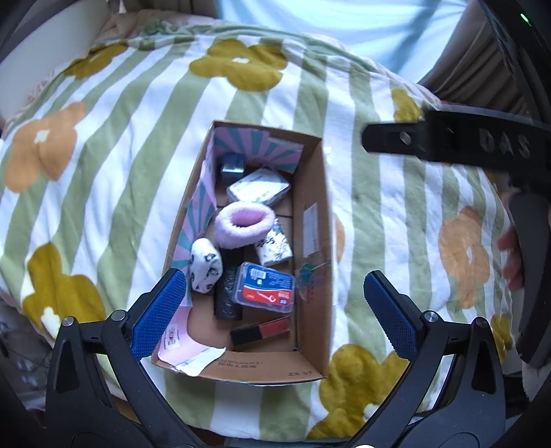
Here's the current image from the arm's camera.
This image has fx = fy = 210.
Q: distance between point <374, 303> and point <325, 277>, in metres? 0.116m.
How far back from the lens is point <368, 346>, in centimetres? 25.3cm.
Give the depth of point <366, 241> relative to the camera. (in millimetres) 325mm.
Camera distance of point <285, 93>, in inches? 15.0in.
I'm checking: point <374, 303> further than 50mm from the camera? Yes.
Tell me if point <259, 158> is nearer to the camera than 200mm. No.
